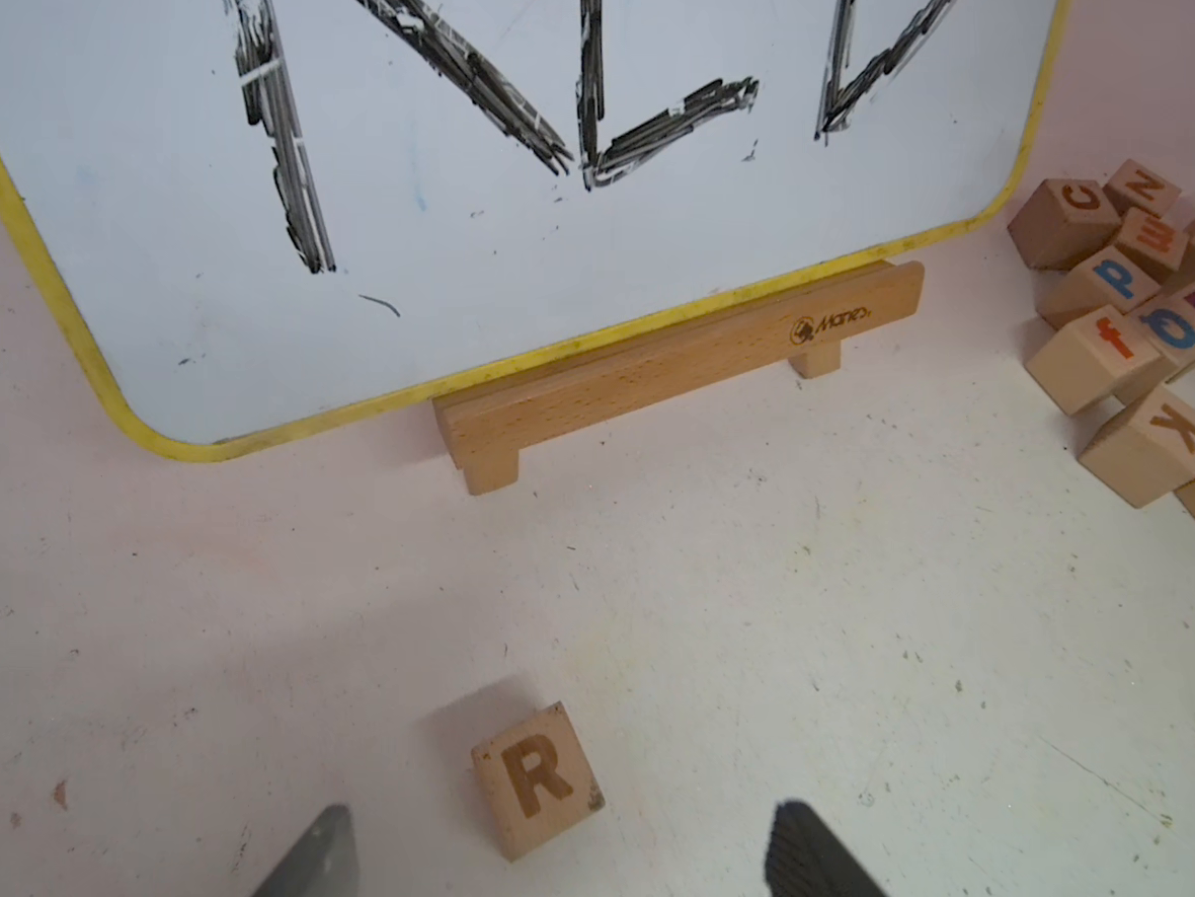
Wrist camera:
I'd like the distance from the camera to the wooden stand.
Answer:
24.3 cm
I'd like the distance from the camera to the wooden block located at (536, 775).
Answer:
19.0 cm
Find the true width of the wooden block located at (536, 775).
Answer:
2.9 cm
